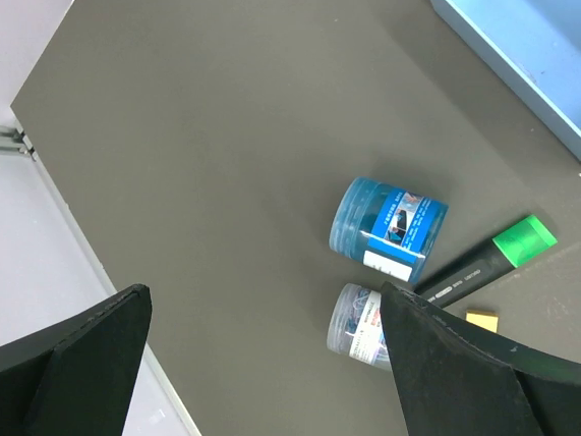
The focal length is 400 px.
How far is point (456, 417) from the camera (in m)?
0.09
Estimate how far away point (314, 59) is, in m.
0.35
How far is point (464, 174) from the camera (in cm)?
31.1
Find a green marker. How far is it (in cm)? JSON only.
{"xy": [527, 238], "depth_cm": 28.5}
